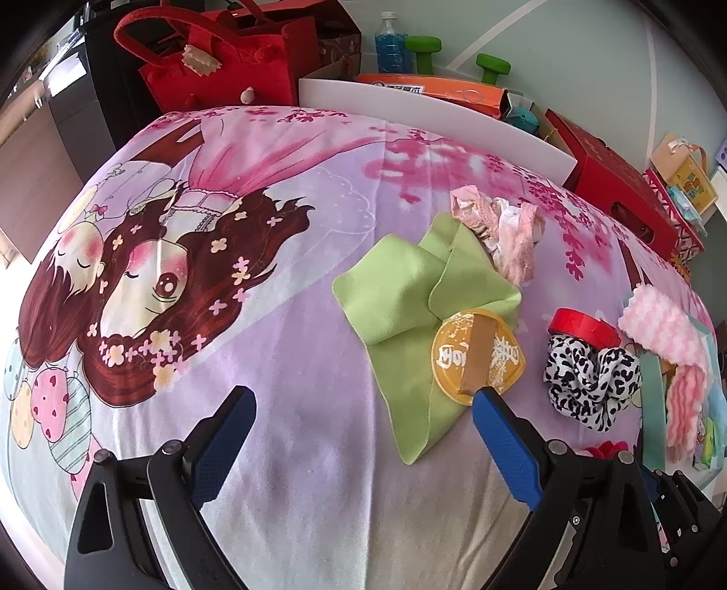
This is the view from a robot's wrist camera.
Q: ok so the spot at pixel 284,427 and the spot at pixel 286,202, which one is further away from the camera in this shot
Tell me briefly.
A: That's the spot at pixel 286,202.
Q: ok so the spot at pixel 195,471 and the spot at pixel 334,377, which one is further away from the camera in this shot
Tell me briefly.
A: That's the spot at pixel 334,377.
Q: ok so the spot at pixel 181,118 and the spot at pixel 409,235, which one is further away from the camera in this shot
Tell me briefly.
A: That's the spot at pixel 181,118.
Q: Next, the distance between the spot at pixel 316,538 and the spot at pixel 195,471. Answer in cm. Tell me briefly.
A: roughly 8.2 centimetres
Q: Quick one: depth of the spot at pixel 316,538, in cm? Tell me briefly.
A: 10.2 centimetres or so.
